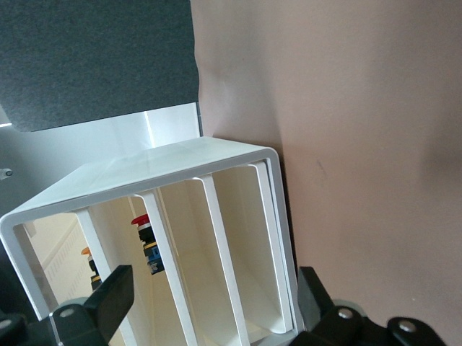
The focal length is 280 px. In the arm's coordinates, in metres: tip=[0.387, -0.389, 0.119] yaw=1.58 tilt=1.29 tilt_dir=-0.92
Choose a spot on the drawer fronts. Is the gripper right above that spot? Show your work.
Drawer fronts: pixel (224, 259)
Where the gripper would land: (386, 221)
Error right in the image ≈ -0.103 m
Error up in the image ≈ -0.144 m
Image right, in the arm's axes = (cos(yaw), sin(yaw)) = (cos(1.58), sin(1.58)) = (-0.009, 1.000)
Image up, in the arm's axes = (-sin(yaw), cos(yaw)) = (-1.000, -0.009)
Move = error right × image right + error up × image up = -0.103 × (-0.009, 1.000) + (-0.144) × (-1.000, -0.009) = (0.145, -0.102) m
Goal = tip + move = (0.387, -0.389) + (0.145, -0.102) = (0.532, -0.491) m
Distance to move = √(0.145² + (-0.102)²) = 0.177 m
Lined up (within 0.02 m)? 0.177 ≥ 0.02, so no
